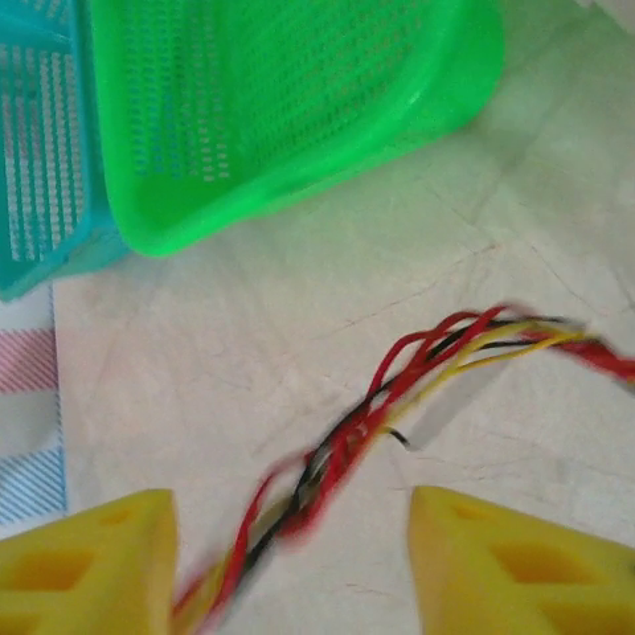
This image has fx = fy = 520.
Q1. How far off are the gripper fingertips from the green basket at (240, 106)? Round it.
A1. The separation between the fingertips and the green basket at (240, 106) measures 35 cm.

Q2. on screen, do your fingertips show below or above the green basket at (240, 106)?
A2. The fingertips appear below the green basket at (240, 106) in the frame.

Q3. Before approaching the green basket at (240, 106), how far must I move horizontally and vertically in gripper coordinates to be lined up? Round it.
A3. The alignment correction needed for the green basket at (240, 106) in the gripper frame is 3 cm to the left and 4 cm up.

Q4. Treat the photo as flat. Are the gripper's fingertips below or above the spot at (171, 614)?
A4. The gripper's fingertips appear above the spot at (171, 614) in the photo.

